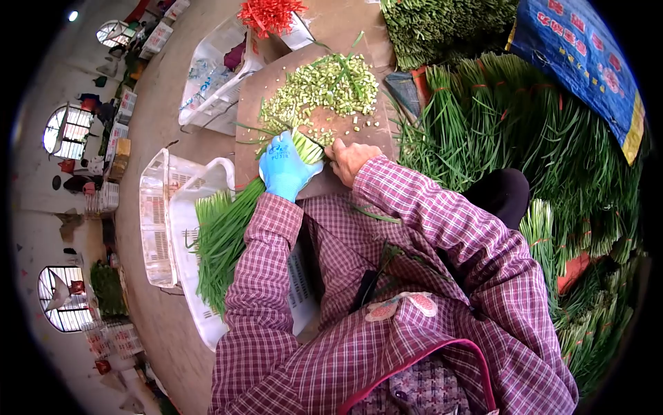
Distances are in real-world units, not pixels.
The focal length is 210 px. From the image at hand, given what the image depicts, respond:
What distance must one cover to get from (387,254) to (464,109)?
0.587 metres

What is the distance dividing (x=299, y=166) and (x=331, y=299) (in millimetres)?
306

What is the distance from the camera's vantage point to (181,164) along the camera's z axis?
2.872ft

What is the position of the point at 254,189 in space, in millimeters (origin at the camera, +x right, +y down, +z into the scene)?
(-157, -27, 402)

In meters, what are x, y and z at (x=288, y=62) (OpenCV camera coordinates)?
(-0.129, -0.398, 0.497)

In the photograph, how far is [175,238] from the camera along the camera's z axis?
70.7 cm

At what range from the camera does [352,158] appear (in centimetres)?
32.3

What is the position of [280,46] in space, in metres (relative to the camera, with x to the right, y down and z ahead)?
(-0.283, -0.830, 0.878)

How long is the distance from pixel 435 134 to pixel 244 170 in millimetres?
630

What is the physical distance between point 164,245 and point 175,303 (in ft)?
2.810

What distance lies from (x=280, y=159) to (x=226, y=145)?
0.903m

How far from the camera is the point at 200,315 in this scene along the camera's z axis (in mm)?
673

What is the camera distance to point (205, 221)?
0.785 metres

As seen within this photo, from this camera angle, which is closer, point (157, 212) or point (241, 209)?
point (241, 209)

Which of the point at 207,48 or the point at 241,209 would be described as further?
the point at 207,48

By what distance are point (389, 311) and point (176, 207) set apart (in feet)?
3.274

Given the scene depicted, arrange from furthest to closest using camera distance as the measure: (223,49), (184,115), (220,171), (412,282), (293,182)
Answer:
(223,49)
(184,115)
(220,171)
(412,282)
(293,182)

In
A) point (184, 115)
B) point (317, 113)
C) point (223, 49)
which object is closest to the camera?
point (317, 113)

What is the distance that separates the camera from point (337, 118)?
16.80 inches

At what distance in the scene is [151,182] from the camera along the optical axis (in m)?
0.984

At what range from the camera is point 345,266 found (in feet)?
1.488

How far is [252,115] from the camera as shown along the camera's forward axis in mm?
536
